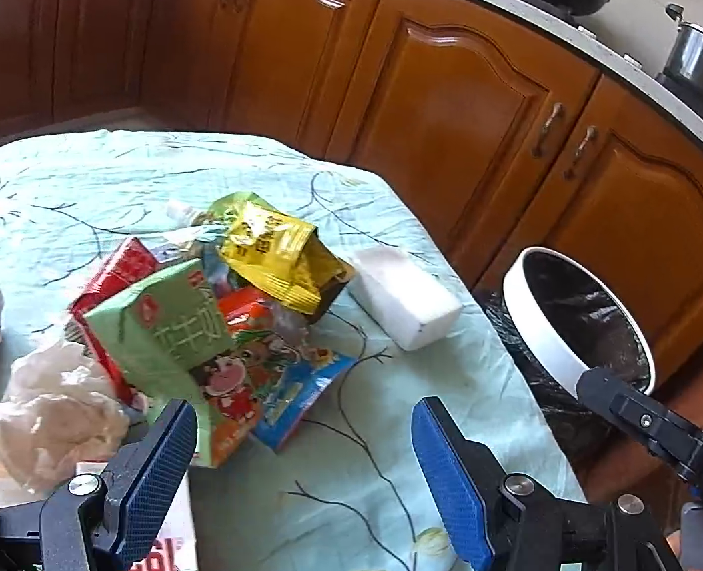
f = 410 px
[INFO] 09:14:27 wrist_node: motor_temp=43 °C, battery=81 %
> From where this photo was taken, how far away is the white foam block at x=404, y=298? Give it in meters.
0.272 m
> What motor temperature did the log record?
43 °C
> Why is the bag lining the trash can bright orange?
The bag lining the trash can is actually black, not orange.
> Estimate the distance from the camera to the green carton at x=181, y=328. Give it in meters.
0.153 m
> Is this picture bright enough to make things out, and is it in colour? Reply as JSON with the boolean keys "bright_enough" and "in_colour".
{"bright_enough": true, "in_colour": true}
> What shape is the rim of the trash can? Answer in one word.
Round
